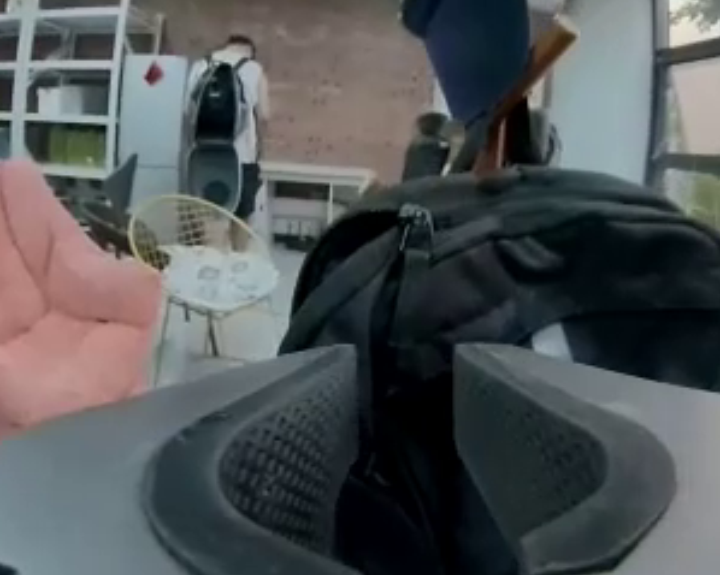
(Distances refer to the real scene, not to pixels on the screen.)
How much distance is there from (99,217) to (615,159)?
3433 millimetres

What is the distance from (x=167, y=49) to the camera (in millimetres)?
2549

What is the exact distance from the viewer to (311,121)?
2892mm

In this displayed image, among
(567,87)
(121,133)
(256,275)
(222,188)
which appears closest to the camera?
(256,275)

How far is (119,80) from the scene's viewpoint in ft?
7.12

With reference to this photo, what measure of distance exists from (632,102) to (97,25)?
455.4 cm

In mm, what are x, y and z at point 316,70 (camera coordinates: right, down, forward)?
(-411, -1826, 2735)

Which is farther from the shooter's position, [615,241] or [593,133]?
[593,133]

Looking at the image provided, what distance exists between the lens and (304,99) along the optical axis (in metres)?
2.82

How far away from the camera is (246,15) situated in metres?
2.50

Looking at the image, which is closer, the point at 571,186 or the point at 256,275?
the point at 571,186

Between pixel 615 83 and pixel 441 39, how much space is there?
3.22 metres

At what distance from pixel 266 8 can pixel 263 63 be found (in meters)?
0.52

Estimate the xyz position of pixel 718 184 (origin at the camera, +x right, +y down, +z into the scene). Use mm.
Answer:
(2512, -531, 1811)

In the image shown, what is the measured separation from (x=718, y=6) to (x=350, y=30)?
299.6 centimetres

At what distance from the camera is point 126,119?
2.29m

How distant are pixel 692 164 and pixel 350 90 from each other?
286.7cm

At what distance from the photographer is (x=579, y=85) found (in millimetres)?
2585

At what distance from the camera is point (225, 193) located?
1911 millimetres

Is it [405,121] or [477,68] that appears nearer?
[477,68]

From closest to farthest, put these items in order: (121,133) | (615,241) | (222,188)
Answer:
1. (615,241)
2. (222,188)
3. (121,133)

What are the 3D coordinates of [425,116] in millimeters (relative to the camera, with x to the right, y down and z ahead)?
(333, -867, 1700)

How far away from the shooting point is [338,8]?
253.9cm
